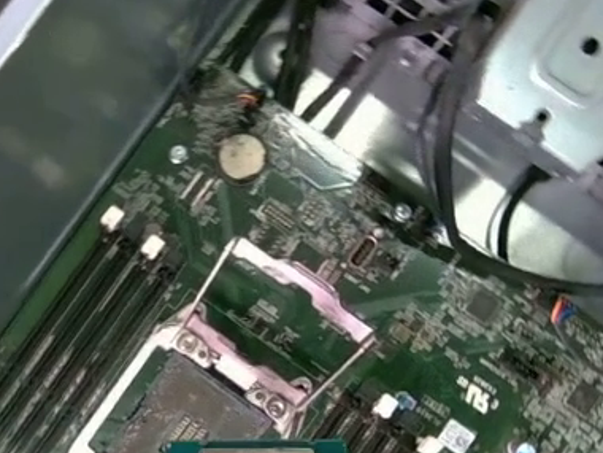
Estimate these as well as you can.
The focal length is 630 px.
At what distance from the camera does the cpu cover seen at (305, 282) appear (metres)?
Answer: I'd estimate 0.275 m.
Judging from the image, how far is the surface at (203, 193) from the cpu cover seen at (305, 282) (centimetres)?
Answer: Roughly 5.9 cm in a straight line.
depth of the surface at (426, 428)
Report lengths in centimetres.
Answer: Close to 27.2 cm.
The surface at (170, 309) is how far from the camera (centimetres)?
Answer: The camera is 26.5 cm from the surface at (170, 309).
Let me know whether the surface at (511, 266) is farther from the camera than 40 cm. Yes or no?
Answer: no
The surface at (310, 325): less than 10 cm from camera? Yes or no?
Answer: no
